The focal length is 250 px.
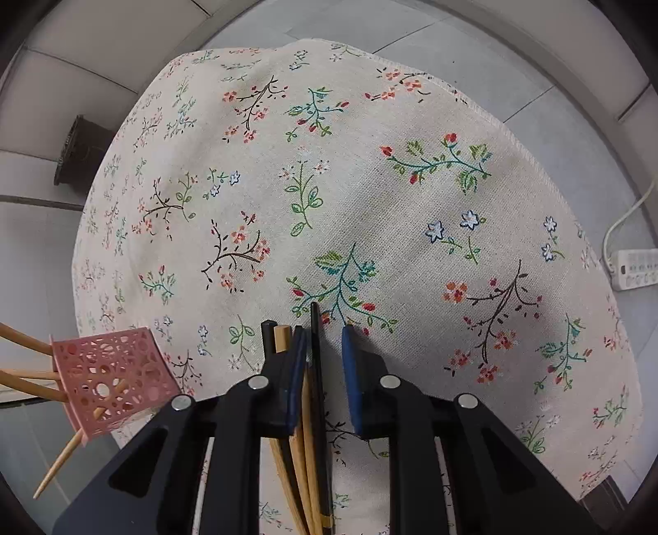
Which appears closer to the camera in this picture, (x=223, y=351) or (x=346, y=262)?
(x=346, y=262)

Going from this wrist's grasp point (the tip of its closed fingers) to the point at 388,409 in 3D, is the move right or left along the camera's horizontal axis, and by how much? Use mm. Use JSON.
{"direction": "right", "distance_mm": 19}

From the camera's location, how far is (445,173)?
0.10 metres

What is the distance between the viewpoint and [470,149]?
0.10 m

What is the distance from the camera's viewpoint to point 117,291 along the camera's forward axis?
0.651 feet

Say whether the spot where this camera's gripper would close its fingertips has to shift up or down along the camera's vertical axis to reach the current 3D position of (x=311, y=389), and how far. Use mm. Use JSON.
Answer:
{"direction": "down", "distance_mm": 26}

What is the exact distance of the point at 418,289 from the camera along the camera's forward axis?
0.364 feet

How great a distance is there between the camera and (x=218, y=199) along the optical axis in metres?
0.15

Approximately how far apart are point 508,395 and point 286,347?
0.12 metres

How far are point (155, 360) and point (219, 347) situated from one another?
0.270 feet

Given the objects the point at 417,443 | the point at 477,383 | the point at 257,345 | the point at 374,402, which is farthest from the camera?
the point at 257,345

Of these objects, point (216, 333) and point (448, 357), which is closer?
point (448, 357)

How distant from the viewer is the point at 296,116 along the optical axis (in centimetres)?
13.6

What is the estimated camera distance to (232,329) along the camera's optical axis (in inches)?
5.80

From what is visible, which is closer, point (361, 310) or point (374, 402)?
point (374, 402)

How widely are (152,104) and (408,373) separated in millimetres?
351

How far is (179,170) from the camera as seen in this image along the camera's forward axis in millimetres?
162

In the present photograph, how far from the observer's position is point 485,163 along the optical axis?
0.312ft

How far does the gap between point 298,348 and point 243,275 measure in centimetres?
6.3

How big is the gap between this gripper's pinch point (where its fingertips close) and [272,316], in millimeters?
33

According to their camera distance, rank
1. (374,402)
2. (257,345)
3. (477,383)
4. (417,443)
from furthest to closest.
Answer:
(257,345) → (477,383) → (374,402) → (417,443)

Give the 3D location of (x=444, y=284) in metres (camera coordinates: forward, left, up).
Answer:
(0.107, -0.055, -0.006)

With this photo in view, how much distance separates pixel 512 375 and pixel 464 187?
0.10m

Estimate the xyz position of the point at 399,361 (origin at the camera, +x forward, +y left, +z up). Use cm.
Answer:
(11.4, -3.6, -4.3)

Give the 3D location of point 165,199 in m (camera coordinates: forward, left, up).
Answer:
(0.168, 0.127, 0.058)

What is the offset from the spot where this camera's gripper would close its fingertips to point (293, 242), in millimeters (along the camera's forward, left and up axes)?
(2, 17, 52)

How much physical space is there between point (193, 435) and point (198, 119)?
20.3 centimetres
